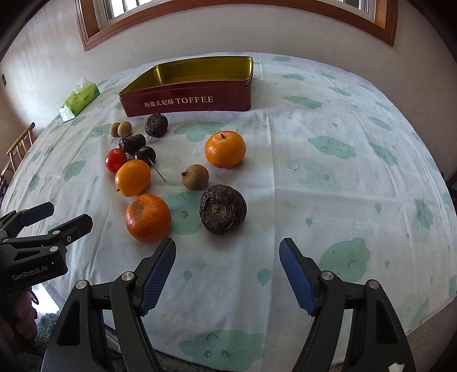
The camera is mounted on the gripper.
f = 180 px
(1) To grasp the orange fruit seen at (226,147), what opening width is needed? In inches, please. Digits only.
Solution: 1.6
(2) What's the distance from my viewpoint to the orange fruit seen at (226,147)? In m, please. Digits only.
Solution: 0.164
